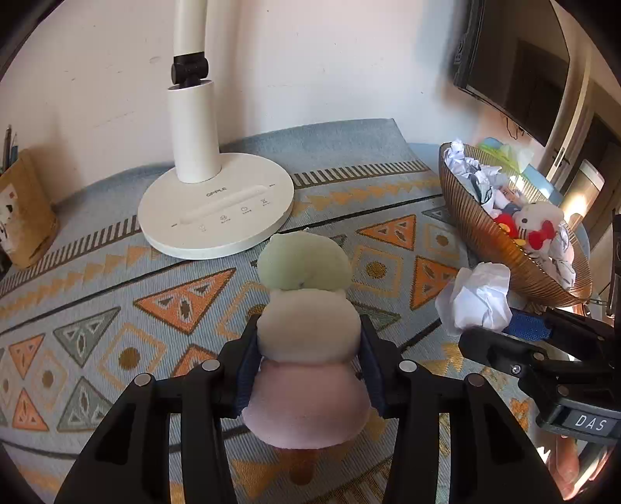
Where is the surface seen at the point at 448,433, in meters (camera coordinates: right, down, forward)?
(0.094, 0.117, 0.107)

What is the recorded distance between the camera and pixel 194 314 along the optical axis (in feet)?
0.48

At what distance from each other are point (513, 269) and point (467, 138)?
54.4 centimetres

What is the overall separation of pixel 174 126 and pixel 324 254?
18.0 centimetres

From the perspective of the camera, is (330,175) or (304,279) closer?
(304,279)

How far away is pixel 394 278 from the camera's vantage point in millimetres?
187

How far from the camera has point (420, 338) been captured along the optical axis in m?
0.15

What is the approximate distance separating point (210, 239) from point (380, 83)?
1.142 ft

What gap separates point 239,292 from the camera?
0.16 m

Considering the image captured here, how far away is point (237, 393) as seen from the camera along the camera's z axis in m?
0.07

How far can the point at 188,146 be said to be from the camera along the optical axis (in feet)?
0.60

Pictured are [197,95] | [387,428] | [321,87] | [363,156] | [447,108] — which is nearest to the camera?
[387,428]

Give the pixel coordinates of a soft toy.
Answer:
[307,341]

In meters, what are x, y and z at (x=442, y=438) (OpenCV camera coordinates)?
(0.089, 0.119, 0.105)

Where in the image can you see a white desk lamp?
(217, 206)

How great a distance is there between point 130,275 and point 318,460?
19.1cm

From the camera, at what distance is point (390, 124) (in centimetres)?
35.3

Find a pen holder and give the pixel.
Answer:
[23, 209]

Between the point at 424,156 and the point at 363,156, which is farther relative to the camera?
the point at 424,156

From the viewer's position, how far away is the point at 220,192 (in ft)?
0.68

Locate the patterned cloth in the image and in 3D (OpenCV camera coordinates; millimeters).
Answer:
(117, 310), at (-146, 40, 136)
